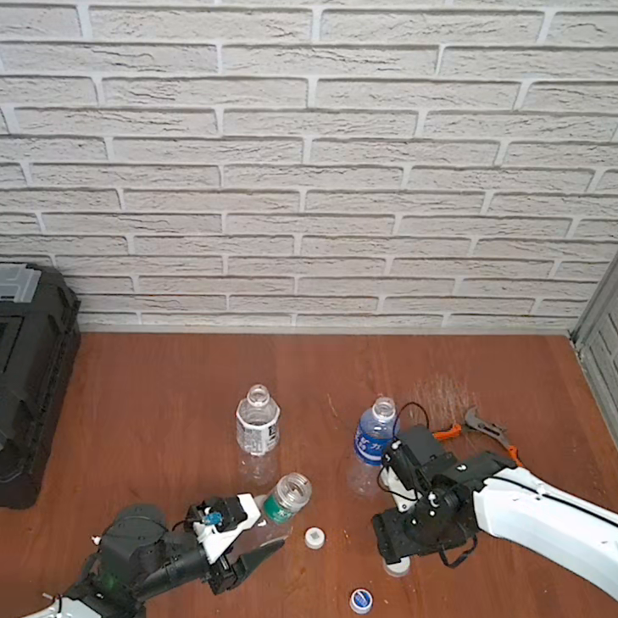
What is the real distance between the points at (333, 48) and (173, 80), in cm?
23.2
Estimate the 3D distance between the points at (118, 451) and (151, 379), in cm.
17.3
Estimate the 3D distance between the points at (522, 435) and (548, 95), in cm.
54.3
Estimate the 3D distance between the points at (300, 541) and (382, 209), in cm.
57.9
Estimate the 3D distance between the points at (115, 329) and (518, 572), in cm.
85.8
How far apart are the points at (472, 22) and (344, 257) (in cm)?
41.8
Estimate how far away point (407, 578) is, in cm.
91.4
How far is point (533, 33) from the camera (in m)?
0.843
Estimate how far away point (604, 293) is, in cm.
116.4
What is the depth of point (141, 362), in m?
1.181
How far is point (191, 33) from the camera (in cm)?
83.7
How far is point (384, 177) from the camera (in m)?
1.015
